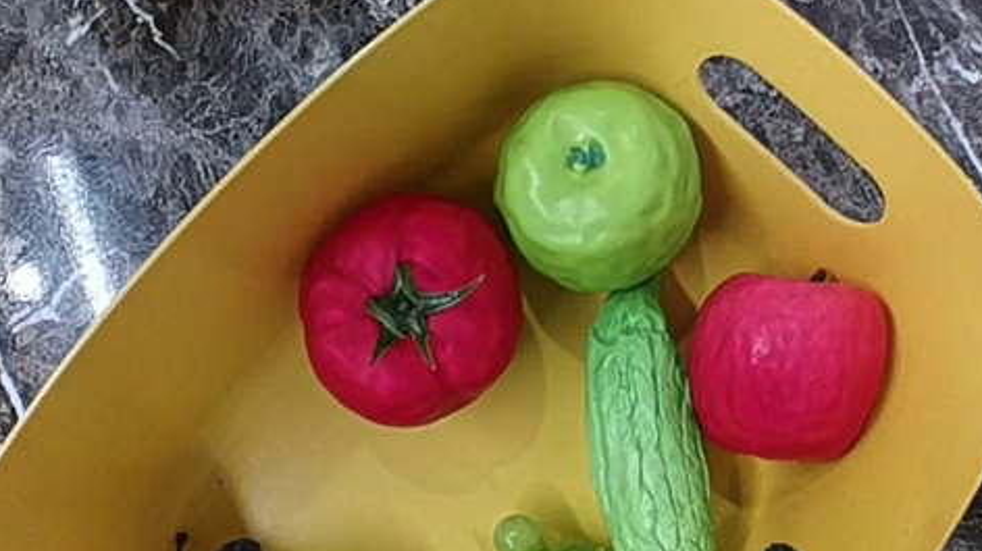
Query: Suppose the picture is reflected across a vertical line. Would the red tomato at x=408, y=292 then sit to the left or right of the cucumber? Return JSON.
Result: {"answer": "right"}
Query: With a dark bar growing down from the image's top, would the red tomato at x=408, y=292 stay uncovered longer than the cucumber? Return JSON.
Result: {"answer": "no"}
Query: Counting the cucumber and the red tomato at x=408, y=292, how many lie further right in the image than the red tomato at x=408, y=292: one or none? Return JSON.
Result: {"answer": "one"}
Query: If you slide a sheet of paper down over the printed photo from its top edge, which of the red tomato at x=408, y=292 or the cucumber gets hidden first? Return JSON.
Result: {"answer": "the red tomato"}
